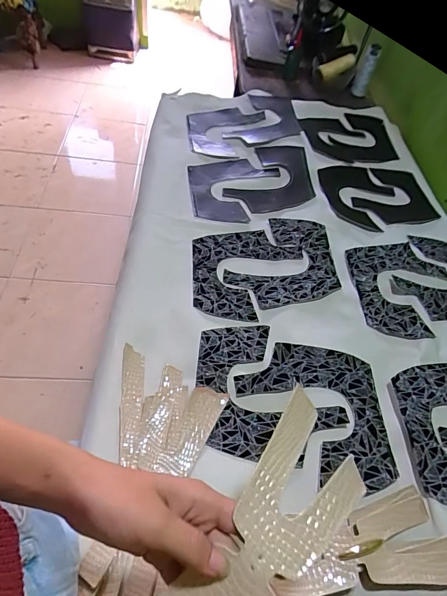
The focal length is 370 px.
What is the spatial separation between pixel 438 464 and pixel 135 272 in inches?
19.17

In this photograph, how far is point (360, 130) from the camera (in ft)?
2.91

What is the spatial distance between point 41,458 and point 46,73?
2665 mm

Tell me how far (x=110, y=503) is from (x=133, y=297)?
381 millimetres

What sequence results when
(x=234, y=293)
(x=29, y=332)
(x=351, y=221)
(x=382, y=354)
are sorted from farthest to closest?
1. (x=29, y=332)
2. (x=351, y=221)
3. (x=234, y=293)
4. (x=382, y=354)

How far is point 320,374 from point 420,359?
15.3 cm

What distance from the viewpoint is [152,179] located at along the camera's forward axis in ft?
2.37

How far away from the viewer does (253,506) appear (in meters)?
0.25

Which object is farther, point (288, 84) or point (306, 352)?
point (288, 84)

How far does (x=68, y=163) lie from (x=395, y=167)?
174.8 centimetres

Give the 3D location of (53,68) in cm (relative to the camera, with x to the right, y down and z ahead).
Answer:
(-106.2, -143.2, 232.9)

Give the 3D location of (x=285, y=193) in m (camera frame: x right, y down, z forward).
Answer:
(0.119, -0.199, 0.712)

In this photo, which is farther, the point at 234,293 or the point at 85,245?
the point at 85,245

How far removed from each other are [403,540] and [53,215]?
5.452 ft

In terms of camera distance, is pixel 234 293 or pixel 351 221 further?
pixel 351 221

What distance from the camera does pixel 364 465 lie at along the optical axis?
43.1 cm

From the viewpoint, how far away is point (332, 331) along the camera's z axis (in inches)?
20.86

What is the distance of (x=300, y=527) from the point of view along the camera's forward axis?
24.6 centimetres

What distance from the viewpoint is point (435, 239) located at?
689 millimetres

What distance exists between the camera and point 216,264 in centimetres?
60.8

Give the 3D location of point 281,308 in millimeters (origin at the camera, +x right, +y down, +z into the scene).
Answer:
(87, 15, 561)

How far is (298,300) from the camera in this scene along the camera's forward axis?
0.57 metres

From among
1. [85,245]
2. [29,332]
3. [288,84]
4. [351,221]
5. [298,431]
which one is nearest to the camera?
[298,431]
